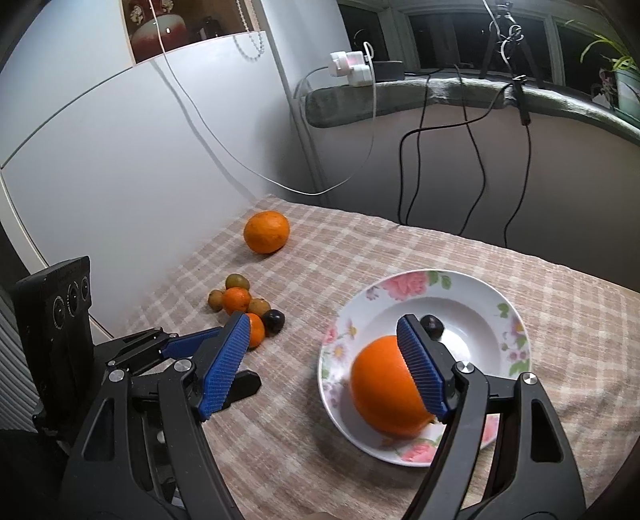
Less than 70 centimetres from the camera: is that where point <316, 233> is? Reply YES or NO.
Answer: YES
Point <264, 149> — depth?
Answer: 51.0 centimetres
Depth to point <184, 199>, please.
Answer: 40.9 centimetres
